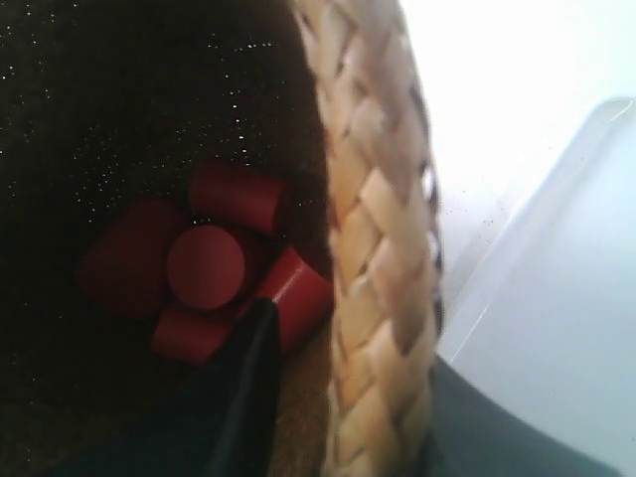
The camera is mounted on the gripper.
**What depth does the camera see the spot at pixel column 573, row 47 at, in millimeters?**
376

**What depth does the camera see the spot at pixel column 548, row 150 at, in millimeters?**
344

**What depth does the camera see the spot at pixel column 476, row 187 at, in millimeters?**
342

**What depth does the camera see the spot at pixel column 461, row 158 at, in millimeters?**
353

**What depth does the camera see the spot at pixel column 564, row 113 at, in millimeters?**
353

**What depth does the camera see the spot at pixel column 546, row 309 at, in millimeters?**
299

